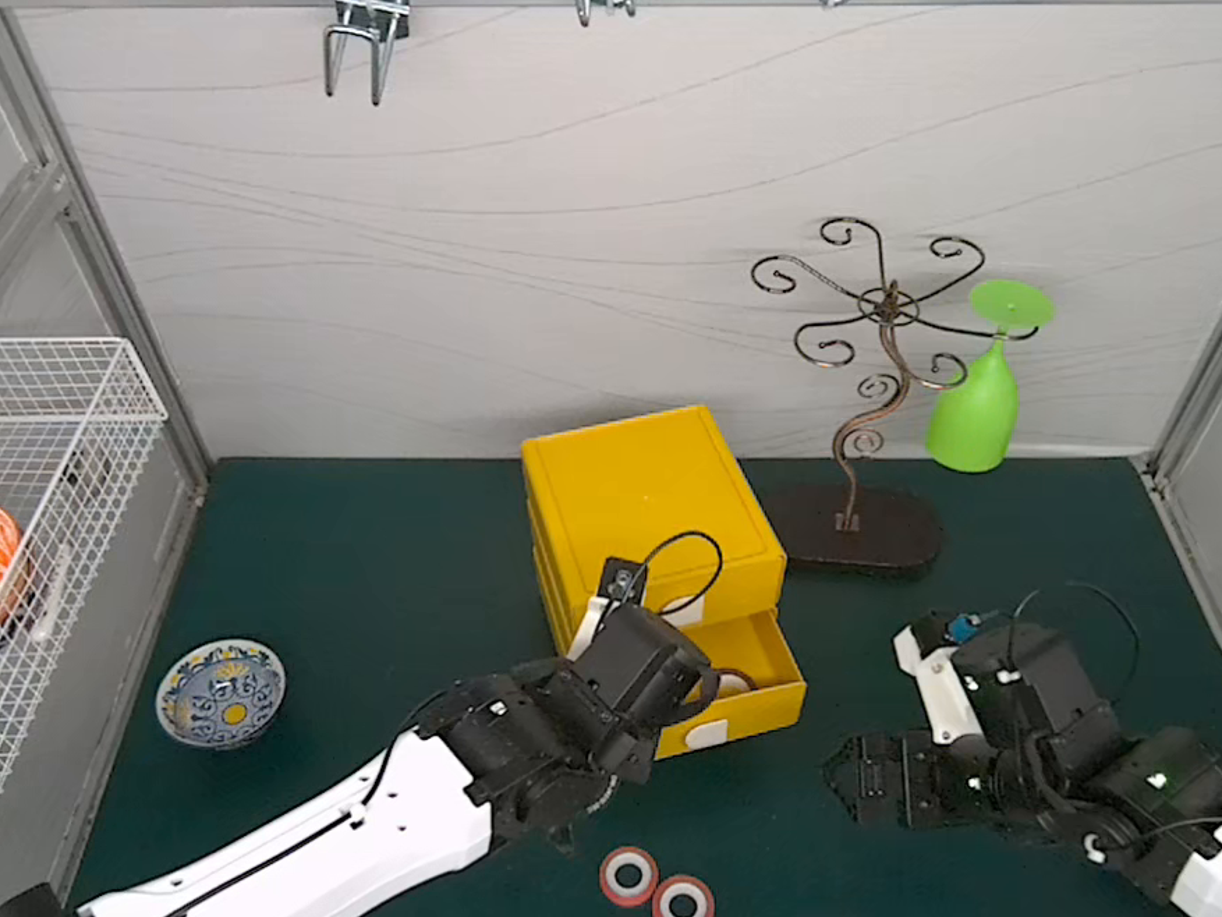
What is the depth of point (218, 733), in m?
0.994
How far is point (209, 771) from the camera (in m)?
0.969
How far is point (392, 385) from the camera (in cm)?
118.2
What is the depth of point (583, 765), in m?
0.564
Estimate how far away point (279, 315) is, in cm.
111.5
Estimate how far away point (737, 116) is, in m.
0.935
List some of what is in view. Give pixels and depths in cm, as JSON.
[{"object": "green plastic wine glass", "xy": [973, 406], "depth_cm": 96.6}, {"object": "bronze scroll metal stand", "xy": [842, 523], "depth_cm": 115.4}]
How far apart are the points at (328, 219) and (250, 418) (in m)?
0.292
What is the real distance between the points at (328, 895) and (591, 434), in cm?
56.4
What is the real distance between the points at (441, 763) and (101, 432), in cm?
41.1
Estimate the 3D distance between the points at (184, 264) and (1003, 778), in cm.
92.5
